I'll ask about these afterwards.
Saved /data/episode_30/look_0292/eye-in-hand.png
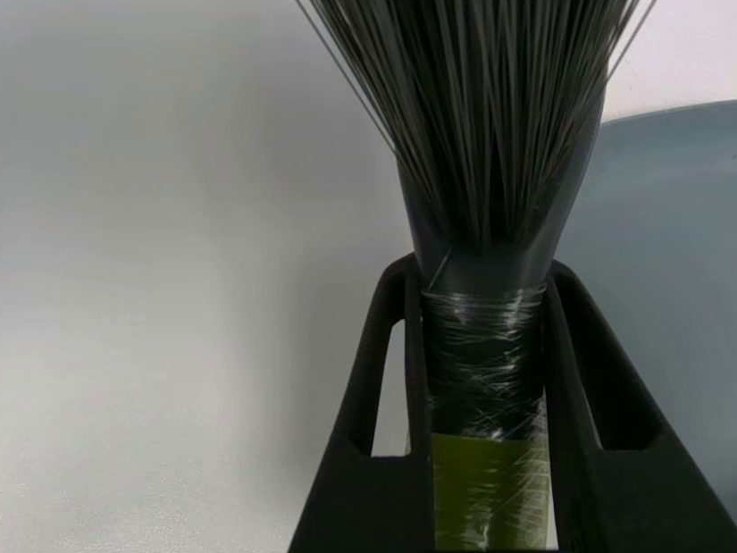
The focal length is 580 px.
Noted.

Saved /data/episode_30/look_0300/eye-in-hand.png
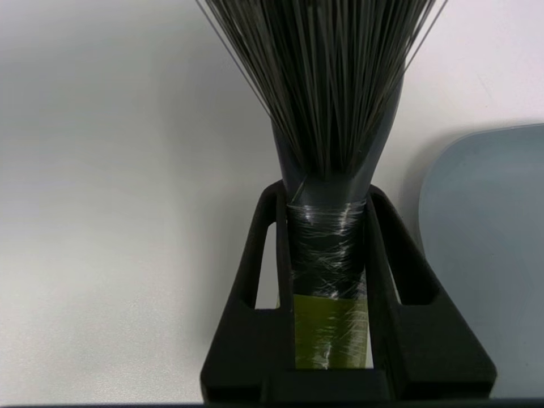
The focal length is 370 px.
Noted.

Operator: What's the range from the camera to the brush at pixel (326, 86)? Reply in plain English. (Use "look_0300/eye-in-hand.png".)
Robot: As far as I can tell, the brush at pixel (326, 86) is 8.1 centimeters from the camera.
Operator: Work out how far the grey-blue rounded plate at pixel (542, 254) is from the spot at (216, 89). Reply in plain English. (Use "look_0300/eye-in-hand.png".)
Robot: The distance separating the grey-blue rounded plate at pixel (542, 254) and the spot at (216, 89) is roughly 17.9 centimeters.
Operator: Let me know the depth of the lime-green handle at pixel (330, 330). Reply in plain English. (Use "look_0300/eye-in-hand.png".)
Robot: Measured from the camera, the lime-green handle at pixel (330, 330) is 10.5 centimeters away.
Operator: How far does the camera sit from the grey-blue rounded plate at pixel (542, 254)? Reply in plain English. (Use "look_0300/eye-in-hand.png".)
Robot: The distance from the camera to the grey-blue rounded plate at pixel (542, 254) is 17.0 centimeters.
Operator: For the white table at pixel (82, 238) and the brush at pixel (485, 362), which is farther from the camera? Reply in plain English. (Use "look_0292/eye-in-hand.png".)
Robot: Of the white table at pixel (82, 238) and the brush at pixel (485, 362), the one sitting further away is the white table.
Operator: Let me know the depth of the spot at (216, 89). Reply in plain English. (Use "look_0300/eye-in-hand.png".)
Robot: In camera coordinates, the spot at (216, 89) has a depth of 17.9 centimeters.
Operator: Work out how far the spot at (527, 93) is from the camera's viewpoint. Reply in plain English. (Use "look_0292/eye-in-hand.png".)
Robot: The camera's distance to the spot at (527, 93) comes out to 8.0 centimeters.
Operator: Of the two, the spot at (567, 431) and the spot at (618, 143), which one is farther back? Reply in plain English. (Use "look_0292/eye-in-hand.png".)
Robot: When the spot at (567, 431) and the spot at (618, 143) are compared by camera distance, the farther is the spot at (618, 143).
